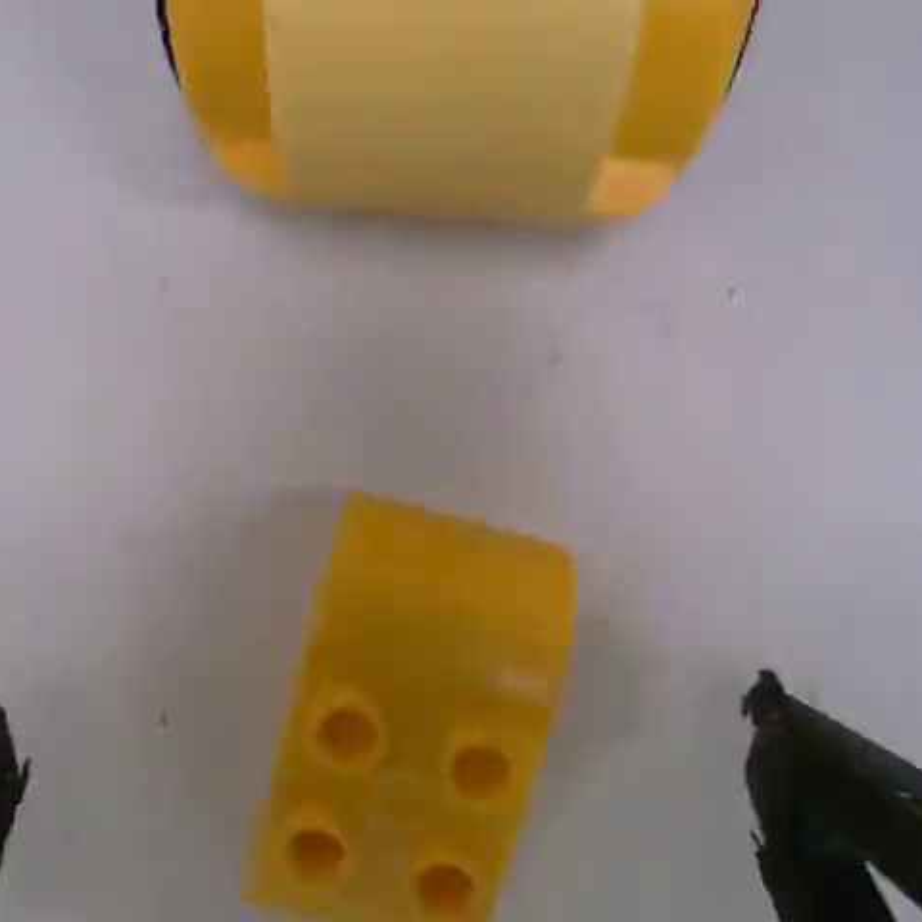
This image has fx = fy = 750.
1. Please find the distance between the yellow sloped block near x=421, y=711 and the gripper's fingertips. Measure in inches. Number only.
0.6
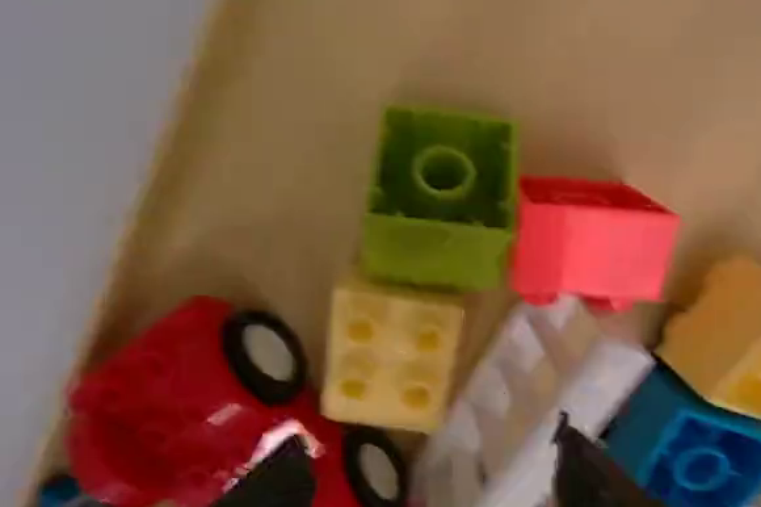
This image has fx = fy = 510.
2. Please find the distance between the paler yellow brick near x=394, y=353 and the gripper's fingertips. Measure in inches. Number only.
1.5
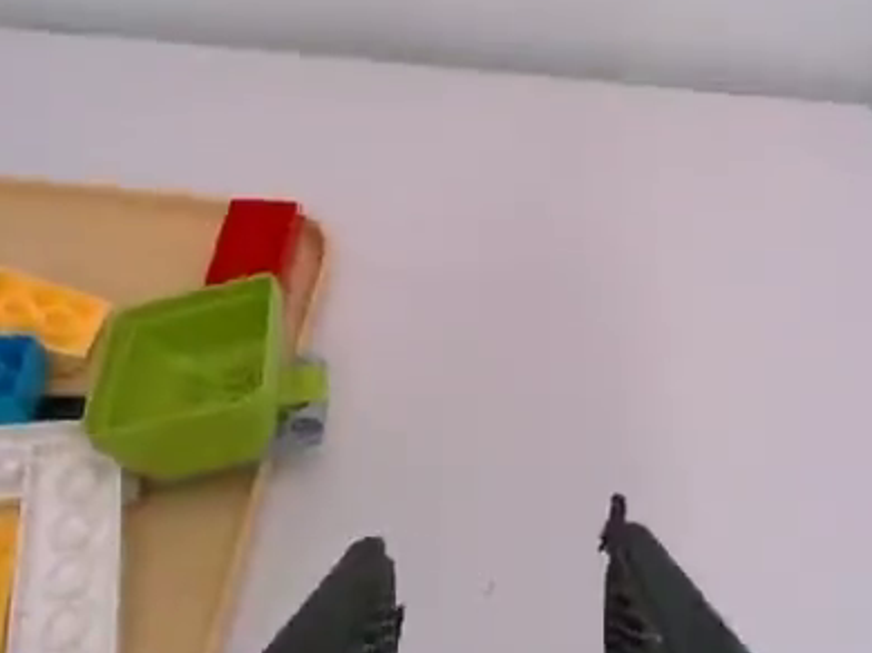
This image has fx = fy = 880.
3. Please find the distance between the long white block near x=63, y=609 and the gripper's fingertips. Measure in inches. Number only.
9.3
